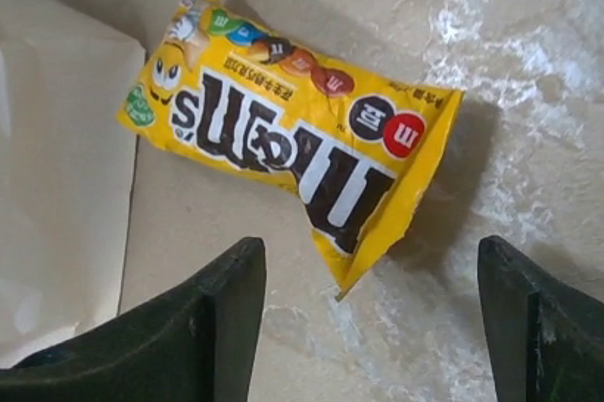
Ignoring sideways offset, the yellow candy bag near (292,125) is ahead of the fingertips along the gripper's pointing direction by 3.2 centimetres.
Aligning the TCP with the yellow candy bag near (292,125) requires a shift to the left.
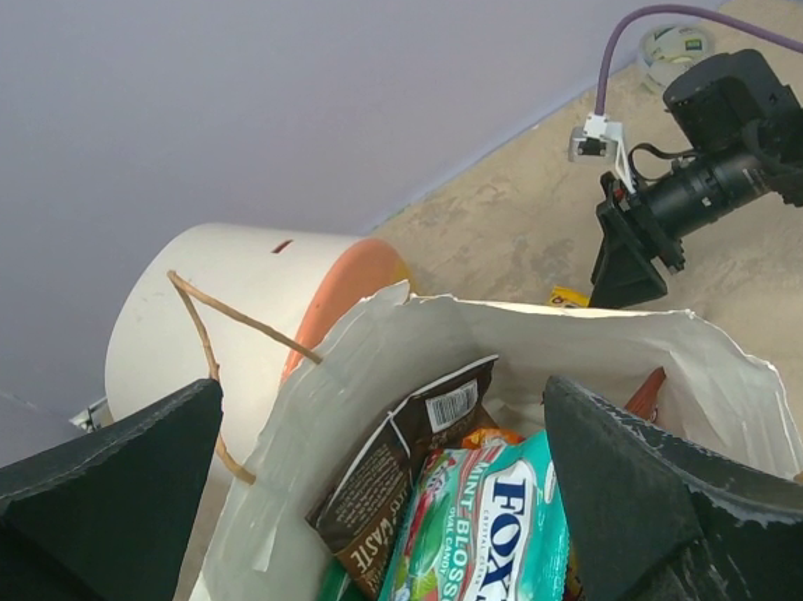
Ignoring sideways offset, the dark brown packet near (384,466) is ahead of the fingertips along the gripper's pointing direction by 7.6 centimetres.
Aligning the TCP with the teal packet near (495,530) requires a shift to the right.
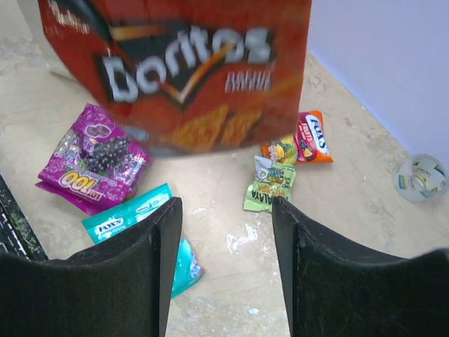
Ignoring sideways offset, the orange-red packet near (310,136) is ahead of the fingertips along the gripper's pointing direction by 31.6 centimetres.
Aligning the TCP with the orange-red packet near (310,136) requires a shift to the right.
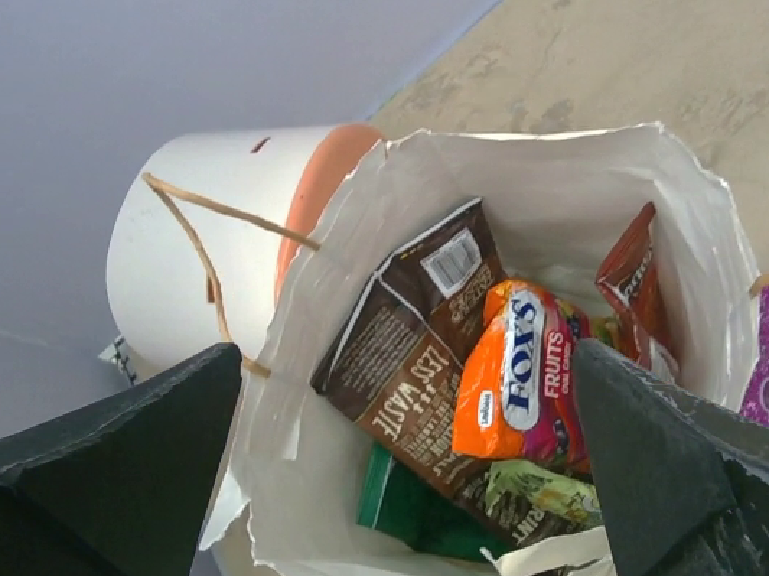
Ignoring sideways offset, the dark brown packet near (401,370) is ahead of the fingertips along the gripper's pointing direction by 10.8 centimetres.
Aligning the TCP with the dark brown packet near (401,370) requires a shift to the left.
